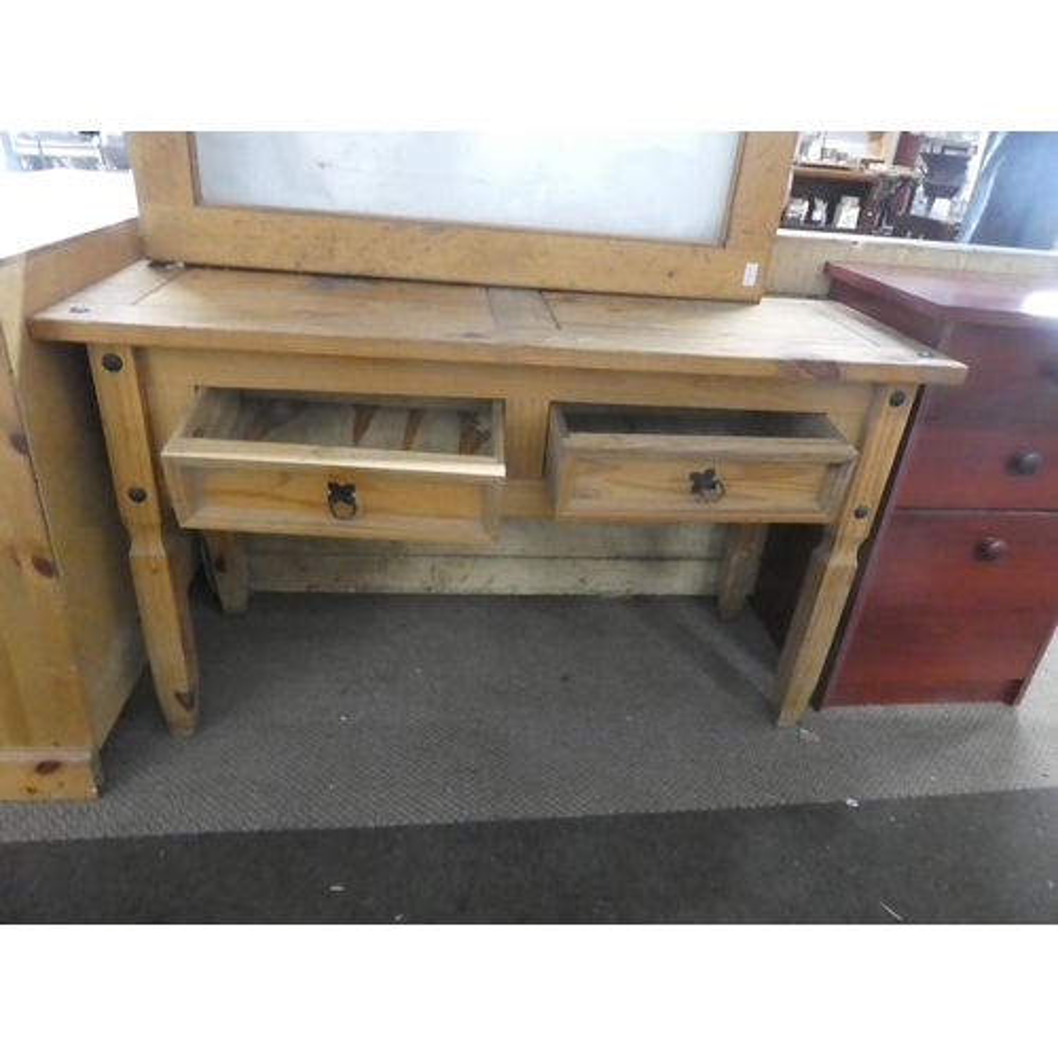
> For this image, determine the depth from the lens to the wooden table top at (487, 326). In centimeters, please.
Estimated at 138.6 centimeters.
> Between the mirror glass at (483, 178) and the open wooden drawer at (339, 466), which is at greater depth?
It would be the mirror glass.
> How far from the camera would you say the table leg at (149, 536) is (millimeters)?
1437 millimeters from the camera.
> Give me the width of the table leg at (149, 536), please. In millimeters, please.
Maybe 69 millimeters.
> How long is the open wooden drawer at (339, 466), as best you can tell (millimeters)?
I'd say 464 millimeters.
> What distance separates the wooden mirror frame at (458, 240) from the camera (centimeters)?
159.1 centimeters, roughly.
